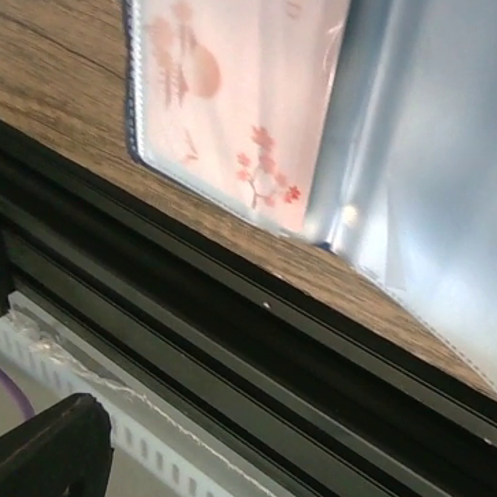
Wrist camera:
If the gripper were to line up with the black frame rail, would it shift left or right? Right
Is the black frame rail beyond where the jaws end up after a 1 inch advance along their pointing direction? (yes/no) Yes
